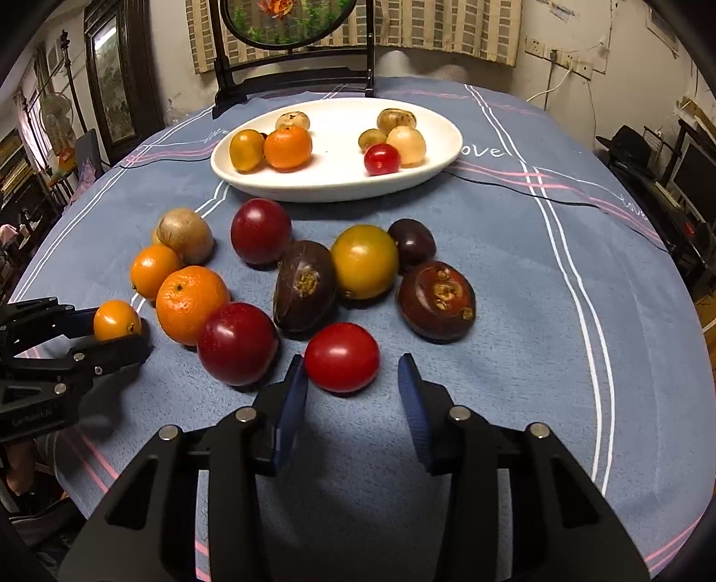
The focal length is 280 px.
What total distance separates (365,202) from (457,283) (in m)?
0.104

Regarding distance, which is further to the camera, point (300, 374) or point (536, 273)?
point (536, 273)

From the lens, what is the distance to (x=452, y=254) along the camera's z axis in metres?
0.169

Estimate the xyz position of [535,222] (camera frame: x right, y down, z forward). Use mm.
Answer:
(152, -59, 189)

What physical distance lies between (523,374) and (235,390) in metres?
0.146

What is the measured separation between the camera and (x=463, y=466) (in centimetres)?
5.1

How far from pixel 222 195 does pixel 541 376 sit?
28.7 cm

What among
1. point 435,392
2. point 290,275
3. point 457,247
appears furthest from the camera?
point 457,247

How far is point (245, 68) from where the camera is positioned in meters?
0.428

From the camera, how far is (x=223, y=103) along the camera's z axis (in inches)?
18.49

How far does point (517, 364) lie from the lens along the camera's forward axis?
12.2 centimetres

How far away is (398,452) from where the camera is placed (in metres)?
0.102

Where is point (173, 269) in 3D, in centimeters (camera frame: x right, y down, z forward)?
(-11.5, -1.5, 14.8)

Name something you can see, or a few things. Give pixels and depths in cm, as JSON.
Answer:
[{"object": "cherry tomato", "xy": [342, 357], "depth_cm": 10.4}]

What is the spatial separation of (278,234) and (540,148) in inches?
14.33

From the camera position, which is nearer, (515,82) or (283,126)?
(283,126)

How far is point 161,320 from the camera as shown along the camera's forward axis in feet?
0.398

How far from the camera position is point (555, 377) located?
4.45 inches
